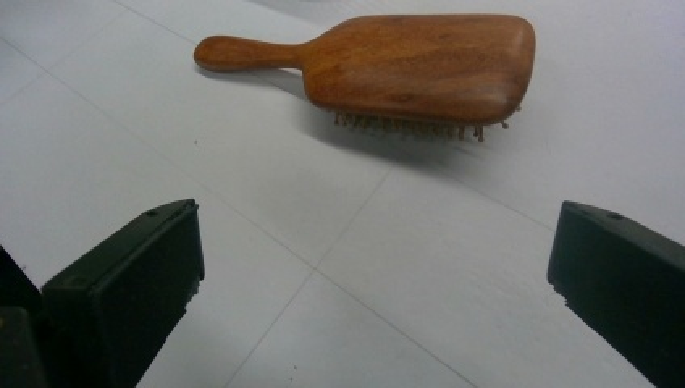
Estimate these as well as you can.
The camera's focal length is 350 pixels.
Passing an item from the spot of the hairbrush to the spot of the handle, which image direction does it move: right or left?
=> left
In a mirror-image copy of this photo, is the hairbrush to the right or left of the handle?
=> left
